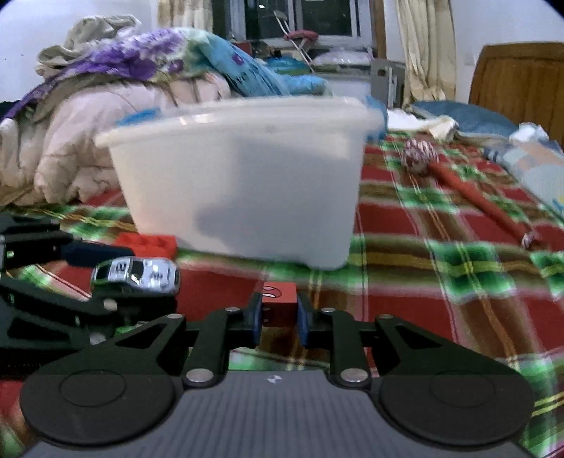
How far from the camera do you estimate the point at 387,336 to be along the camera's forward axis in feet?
0.24

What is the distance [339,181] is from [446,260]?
0.504 ft

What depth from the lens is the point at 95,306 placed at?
88mm

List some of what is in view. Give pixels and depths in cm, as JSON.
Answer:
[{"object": "plaid blanket", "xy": [405, 218], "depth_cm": 30.0}]

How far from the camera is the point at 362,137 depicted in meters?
0.16

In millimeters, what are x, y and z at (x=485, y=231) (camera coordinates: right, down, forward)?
(270, -7, 265)

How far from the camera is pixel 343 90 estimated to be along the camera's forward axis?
6.048 feet

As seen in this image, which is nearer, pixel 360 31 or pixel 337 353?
pixel 337 353

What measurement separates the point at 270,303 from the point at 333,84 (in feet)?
7.13

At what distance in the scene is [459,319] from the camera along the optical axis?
167 mm

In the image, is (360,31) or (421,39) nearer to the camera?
(421,39)

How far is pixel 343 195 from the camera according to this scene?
0.18m

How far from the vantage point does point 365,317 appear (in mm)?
182

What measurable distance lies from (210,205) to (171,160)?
0.05m

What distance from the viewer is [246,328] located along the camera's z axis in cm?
8.9

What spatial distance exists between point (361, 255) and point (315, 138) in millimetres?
131

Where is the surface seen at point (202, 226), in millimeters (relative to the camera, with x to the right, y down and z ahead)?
(-69, -9, 232)

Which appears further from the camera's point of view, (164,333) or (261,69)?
(261,69)
